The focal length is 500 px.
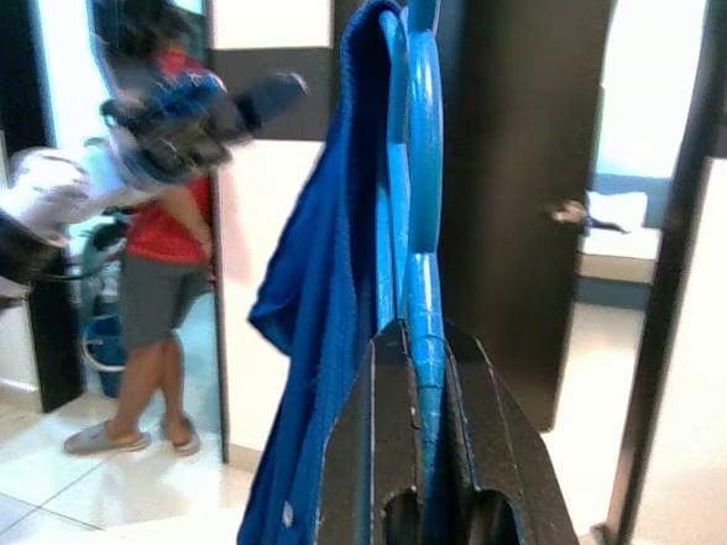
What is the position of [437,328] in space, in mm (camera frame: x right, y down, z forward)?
(13, 9, 85)

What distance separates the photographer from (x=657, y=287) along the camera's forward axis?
102.0 cm

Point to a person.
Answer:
(155, 237)

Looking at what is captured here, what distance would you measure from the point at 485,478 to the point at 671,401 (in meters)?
1.12

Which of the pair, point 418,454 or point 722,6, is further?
point 722,6

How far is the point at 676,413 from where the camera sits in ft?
3.23

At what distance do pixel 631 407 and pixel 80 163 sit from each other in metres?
1.14

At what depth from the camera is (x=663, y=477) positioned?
1010 millimetres

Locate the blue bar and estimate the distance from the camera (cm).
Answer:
(416,299), 8.8 cm

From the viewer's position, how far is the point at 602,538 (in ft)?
3.80

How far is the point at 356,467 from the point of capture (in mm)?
66

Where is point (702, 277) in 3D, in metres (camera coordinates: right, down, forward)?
(0.647, 0.009, 0.930)

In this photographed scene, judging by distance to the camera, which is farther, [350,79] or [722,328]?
[722,328]

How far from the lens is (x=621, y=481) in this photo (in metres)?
1.08

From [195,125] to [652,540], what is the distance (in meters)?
1.20

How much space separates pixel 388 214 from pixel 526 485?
7.2 cm

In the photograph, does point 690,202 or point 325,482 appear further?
point 690,202

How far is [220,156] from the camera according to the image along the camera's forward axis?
380 millimetres

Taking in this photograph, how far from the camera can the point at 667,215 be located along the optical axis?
3.301 feet
